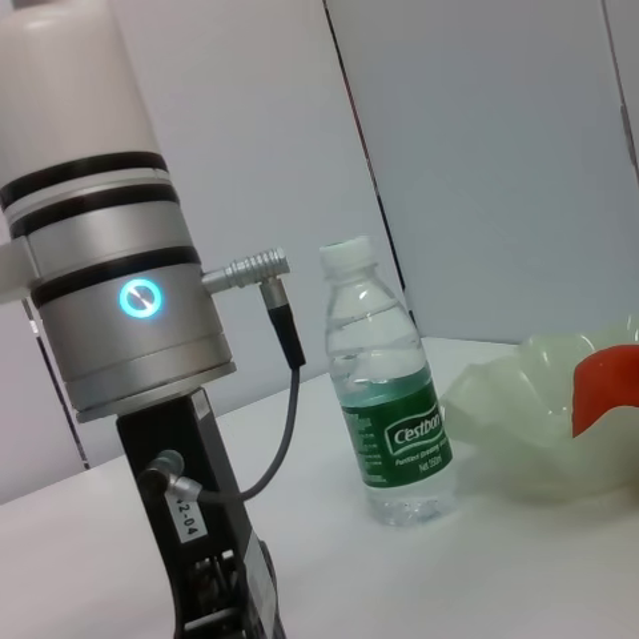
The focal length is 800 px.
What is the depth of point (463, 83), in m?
0.790
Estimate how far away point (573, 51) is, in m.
0.664
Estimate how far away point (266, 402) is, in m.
0.892
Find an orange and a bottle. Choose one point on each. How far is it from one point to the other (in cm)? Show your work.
Orange: at (615, 381), depth ≈ 47.3 cm
Bottle: at (388, 401), depth ≈ 47.6 cm
Gap across the image ≈ 13.4 cm
Depth gap = 47.6 − 47.3 = 0.3 cm
Distance = √(gap across the image² + depth gap²) = √(13.4² + 0.3²) = 13.4 cm
